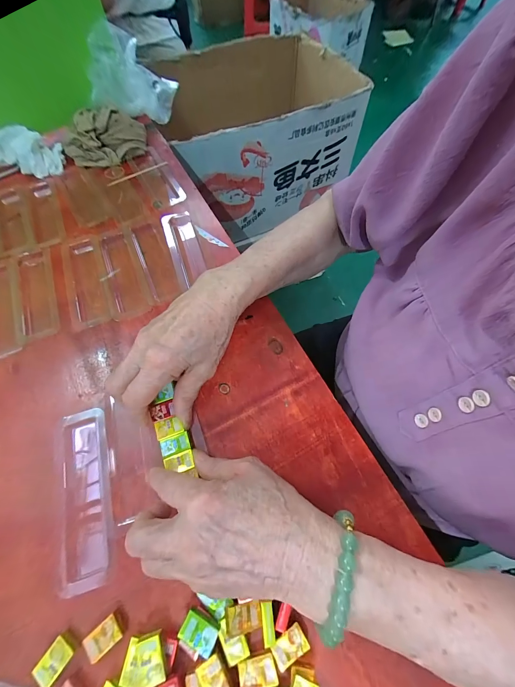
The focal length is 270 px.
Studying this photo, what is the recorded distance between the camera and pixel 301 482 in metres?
0.245

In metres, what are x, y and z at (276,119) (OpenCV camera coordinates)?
(0.039, -0.463, 0.571)

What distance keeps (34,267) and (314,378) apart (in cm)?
37.0

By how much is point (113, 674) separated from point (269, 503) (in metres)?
0.169

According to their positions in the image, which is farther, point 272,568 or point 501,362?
point 501,362

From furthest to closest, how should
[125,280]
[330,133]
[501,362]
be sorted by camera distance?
[330,133], [125,280], [501,362]

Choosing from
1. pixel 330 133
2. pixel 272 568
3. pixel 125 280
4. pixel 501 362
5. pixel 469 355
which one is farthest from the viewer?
pixel 330 133

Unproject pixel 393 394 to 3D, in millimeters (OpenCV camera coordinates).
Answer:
(140, 53, 282)

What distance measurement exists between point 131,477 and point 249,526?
0.442 ft

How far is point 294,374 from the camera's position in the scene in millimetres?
287

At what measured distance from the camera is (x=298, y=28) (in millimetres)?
1644

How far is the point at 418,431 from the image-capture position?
261 millimetres

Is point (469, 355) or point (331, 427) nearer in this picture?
point (469, 355)

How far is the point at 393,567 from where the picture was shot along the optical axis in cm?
15.9

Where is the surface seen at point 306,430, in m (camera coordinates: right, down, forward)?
(0.047, 0.084, 0.263)

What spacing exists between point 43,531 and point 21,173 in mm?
489

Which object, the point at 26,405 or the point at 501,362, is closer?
the point at 501,362

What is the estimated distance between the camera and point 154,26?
0.712 metres

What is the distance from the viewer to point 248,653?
0.192 m

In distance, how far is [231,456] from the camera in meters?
0.251

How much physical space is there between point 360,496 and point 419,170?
0.888 feet

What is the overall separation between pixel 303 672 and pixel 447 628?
10.8cm

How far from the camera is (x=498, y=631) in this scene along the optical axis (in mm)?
147
